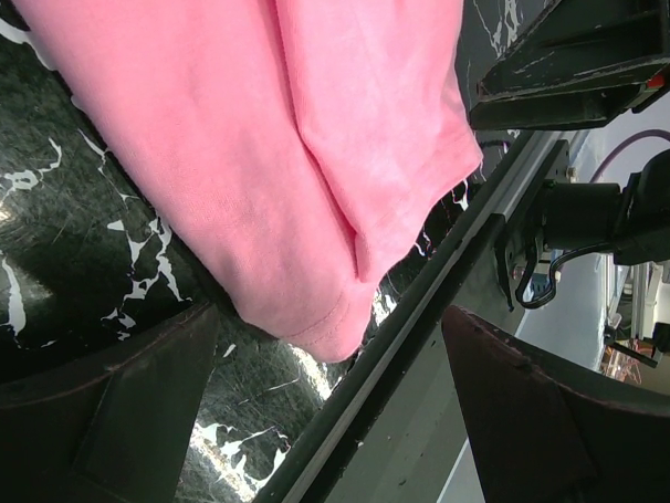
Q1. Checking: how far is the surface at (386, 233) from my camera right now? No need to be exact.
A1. The depth of the surface at (386, 233) is 7 inches.

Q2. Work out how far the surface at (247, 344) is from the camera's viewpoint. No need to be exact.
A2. The surface at (247, 344) has a depth from the camera of 7 inches.

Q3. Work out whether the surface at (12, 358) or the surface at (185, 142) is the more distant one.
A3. Depth comparison of the surface at (12, 358) and the surface at (185, 142): the farther is the surface at (185, 142).

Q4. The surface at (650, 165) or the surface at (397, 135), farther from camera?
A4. Checking the surface at (650, 165) against the surface at (397, 135), the farther from the camera turns out to be the surface at (650, 165).

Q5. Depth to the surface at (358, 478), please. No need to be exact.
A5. The surface at (358, 478) is at a depth of 9 inches.

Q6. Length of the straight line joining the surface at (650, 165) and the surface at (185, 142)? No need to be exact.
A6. The distance from the surface at (650, 165) to the surface at (185, 142) is 15 inches.

